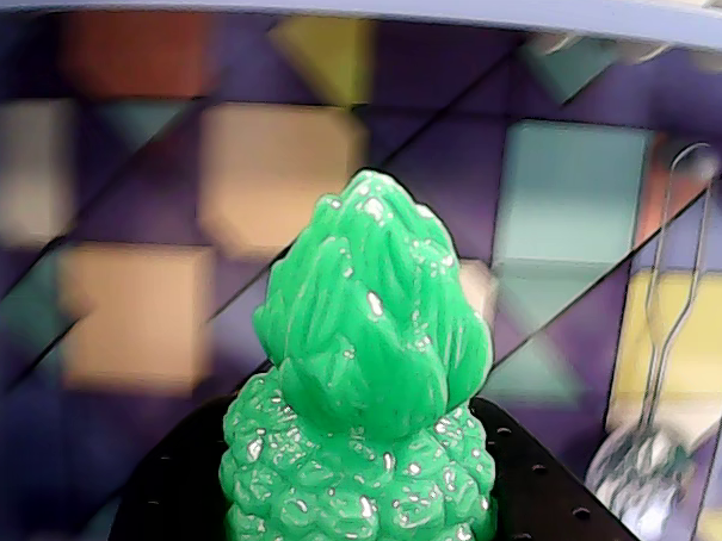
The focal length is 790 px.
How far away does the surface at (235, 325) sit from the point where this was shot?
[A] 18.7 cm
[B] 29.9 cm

B

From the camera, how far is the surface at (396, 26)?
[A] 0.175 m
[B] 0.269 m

B

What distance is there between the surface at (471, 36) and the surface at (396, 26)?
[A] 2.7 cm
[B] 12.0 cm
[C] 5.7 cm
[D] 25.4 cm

A

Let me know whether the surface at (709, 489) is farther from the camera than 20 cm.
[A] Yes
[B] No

A

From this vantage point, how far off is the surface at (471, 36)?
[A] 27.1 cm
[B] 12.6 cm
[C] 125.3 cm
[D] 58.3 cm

A

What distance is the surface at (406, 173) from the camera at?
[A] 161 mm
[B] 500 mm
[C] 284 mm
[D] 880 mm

C

